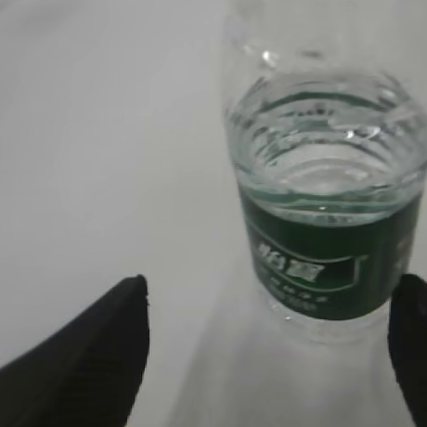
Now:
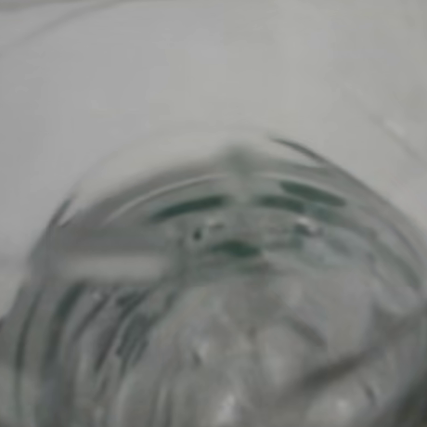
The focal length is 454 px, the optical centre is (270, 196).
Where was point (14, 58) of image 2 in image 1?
out of view
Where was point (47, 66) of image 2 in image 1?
out of view
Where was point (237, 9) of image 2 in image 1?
out of view
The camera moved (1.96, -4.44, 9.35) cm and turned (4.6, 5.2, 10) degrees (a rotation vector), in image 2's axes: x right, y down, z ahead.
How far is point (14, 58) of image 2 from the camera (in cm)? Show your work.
Match in image 1: out of view, so can't triangulate
Depth ~ 31.8 cm
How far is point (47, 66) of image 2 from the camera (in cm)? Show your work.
Match in image 1: out of view, so can't triangulate
Depth ~ 30.4 cm
